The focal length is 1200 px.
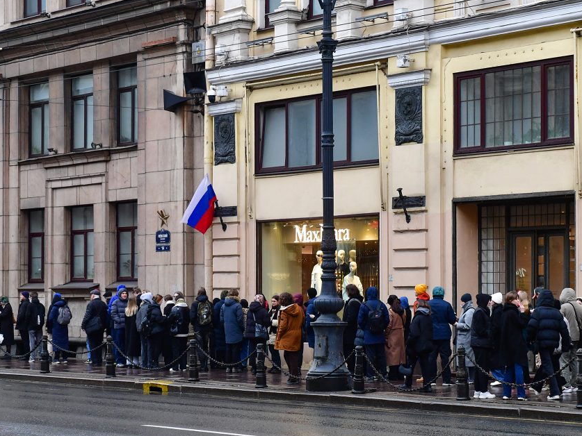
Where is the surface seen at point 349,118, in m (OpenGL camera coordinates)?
(1.29, 2.21, -26.51)

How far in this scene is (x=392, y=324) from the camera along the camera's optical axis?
21932 mm

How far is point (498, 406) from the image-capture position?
18041 mm

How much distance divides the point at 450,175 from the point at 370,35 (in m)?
3.61

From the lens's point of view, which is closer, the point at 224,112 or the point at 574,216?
the point at 574,216

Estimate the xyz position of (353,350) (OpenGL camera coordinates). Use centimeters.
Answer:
(114, -243, -2183)

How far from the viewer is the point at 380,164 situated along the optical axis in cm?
2549

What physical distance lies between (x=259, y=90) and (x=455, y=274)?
707 centimetres

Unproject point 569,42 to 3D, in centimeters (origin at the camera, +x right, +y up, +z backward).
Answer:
(522, 329, -2246)

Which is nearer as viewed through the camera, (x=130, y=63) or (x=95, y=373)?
(x=95, y=373)

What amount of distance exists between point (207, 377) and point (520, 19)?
30.9 ft

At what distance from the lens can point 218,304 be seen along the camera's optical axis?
25770 millimetres

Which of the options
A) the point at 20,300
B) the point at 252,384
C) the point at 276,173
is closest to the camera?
the point at 252,384

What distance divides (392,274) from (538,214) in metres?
3.40

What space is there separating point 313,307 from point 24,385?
6.13 metres

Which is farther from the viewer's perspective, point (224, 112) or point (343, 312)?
point (224, 112)

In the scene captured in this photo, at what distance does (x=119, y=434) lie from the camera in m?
14.9

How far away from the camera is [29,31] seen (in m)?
34.2

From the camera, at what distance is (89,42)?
108ft

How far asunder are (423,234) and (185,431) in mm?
10393

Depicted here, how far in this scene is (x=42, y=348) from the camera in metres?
27.6

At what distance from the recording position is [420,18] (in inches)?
973

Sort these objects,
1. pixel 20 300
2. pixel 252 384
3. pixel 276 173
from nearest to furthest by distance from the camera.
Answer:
pixel 252 384 < pixel 276 173 < pixel 20 300
